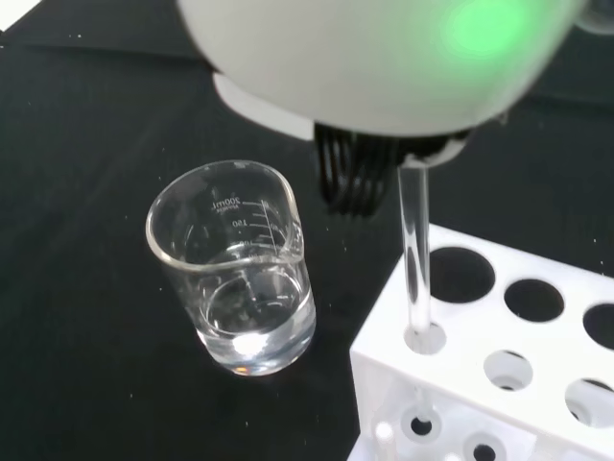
Pixel (27, 165) and the rack at (499, 379): which one is nearer to the camera?
Answer: the rack at (499, 379)
What's the camera's distance to pixel (177, 33) (inches)?
Answer: roughly 22.1 inches
Work out how far pixel (116, 144) is from the camera's viewpoint. Use inches.
Answer: roughly 18.1 inches
